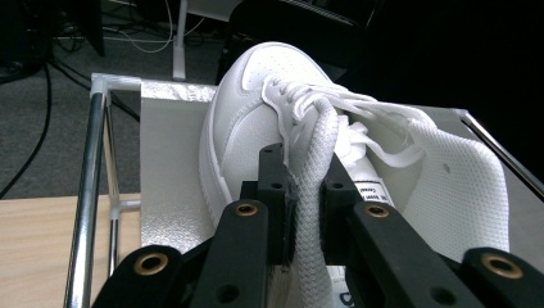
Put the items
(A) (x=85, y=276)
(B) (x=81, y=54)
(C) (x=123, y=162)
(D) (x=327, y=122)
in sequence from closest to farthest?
(D) (x=327, y=122)
(A) (x=85, y=276)
(C) (x=123, y=162)
(B) (x=81, y=54)

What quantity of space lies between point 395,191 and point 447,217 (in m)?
0.04

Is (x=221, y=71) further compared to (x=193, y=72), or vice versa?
(x=193, y=72)

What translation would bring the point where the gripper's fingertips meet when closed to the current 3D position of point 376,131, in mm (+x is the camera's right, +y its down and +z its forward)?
(45, -19, 31)

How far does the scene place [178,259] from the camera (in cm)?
6.1

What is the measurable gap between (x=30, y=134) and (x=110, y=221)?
1081 mm

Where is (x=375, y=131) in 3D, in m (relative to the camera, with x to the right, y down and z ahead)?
(0.054, -0.012, 0.146)

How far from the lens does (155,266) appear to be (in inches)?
2.41

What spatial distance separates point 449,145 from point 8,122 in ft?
4.86

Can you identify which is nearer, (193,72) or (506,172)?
(506,172)

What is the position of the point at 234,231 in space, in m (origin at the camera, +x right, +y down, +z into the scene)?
(-0.009, 0.018, 0.065)

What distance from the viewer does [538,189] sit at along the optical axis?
339 millimetres

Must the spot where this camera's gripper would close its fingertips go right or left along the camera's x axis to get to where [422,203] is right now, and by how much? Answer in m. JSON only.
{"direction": "right", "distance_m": 0.051}

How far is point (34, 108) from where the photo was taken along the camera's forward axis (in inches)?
45.90

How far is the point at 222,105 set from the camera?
0.18 metres

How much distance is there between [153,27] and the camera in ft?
6.14

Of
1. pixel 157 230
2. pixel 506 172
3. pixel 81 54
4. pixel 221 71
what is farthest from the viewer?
pixel 81 54

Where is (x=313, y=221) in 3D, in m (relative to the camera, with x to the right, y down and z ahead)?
(0.012, 0.020, 0.084)

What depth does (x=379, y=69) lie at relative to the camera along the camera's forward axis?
1452mm

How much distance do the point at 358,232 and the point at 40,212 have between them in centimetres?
37.6

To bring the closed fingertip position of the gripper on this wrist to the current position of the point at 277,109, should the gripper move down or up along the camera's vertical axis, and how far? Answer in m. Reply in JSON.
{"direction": "up", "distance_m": 0.032}

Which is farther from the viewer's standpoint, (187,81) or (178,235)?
(187,81)

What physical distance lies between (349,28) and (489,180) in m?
0.80

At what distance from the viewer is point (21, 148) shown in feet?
3.40

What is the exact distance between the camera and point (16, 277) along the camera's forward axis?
0.27m

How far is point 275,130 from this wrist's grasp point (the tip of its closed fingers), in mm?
40

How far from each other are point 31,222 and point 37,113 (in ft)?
3.73
